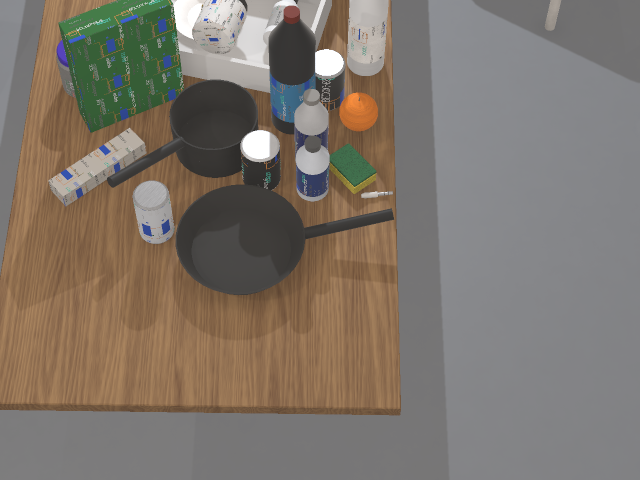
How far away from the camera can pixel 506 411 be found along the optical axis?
303.8 cm

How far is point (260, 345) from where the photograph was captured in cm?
234.8

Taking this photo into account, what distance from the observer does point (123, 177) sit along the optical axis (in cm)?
239.8

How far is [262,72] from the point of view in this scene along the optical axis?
2.605 meters

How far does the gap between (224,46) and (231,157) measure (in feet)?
0.860

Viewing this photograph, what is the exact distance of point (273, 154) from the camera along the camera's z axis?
2438 millimetres

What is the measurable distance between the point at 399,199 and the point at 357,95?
816mm

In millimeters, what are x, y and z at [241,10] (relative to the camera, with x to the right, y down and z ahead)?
(-158, -462, 2633)

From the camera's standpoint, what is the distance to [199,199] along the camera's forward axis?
246.1cm

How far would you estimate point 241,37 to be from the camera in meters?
2.728

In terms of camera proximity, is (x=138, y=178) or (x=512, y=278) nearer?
(x=138, y=178)

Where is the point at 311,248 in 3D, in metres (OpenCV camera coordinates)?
(-0.016, 0.016, 2.458)

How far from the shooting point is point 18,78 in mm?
3550

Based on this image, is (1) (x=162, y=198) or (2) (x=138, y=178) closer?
(1) (x=162, y=198)

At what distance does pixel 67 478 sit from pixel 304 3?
3.867ft

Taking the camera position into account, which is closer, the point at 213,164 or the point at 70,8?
the point at 213,164

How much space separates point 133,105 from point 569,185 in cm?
128.7
